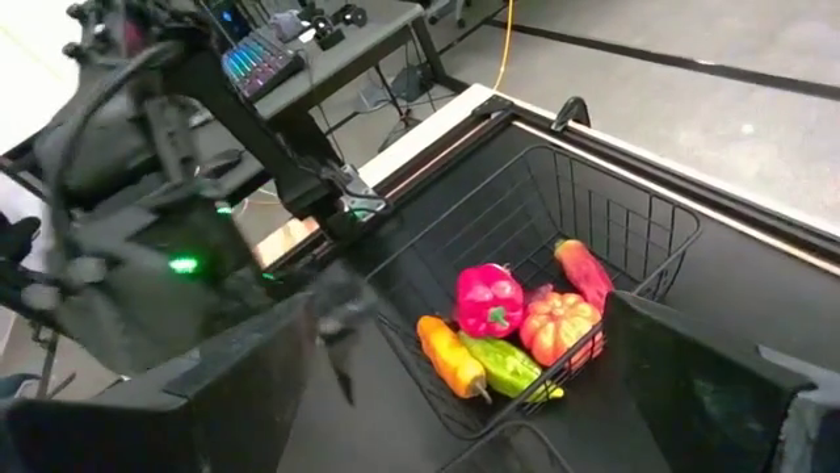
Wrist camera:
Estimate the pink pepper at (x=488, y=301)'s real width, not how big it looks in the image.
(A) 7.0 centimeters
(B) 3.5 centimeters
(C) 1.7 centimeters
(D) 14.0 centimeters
(A) 7.0 centimeters
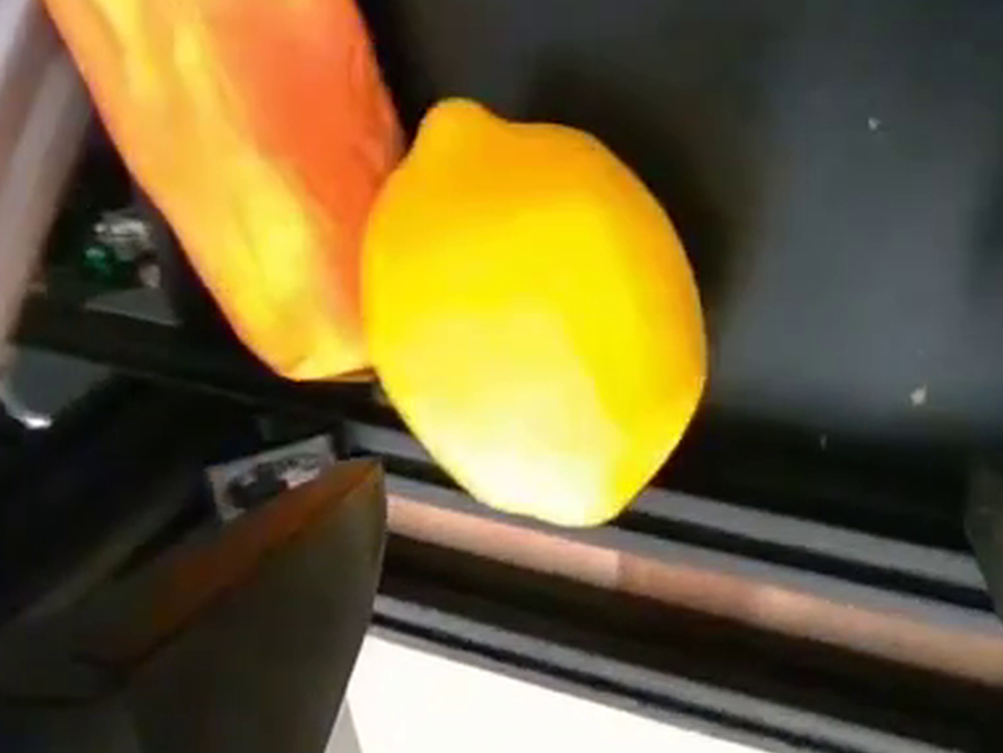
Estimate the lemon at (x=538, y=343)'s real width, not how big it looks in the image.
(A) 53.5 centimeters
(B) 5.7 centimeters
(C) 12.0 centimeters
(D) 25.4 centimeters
(B) 5.7 centimeters
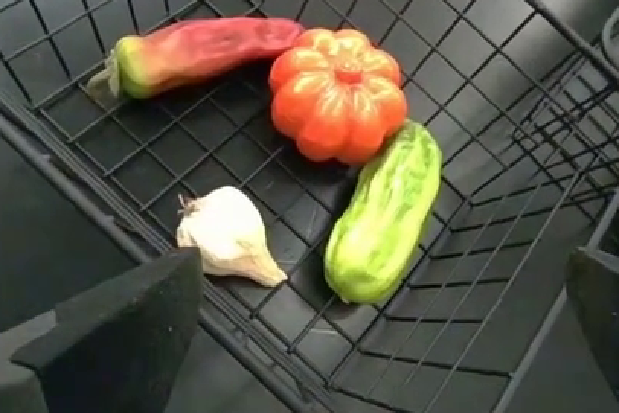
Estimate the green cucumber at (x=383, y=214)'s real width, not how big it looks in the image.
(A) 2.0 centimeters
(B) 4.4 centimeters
(B) 4.4 centimeters
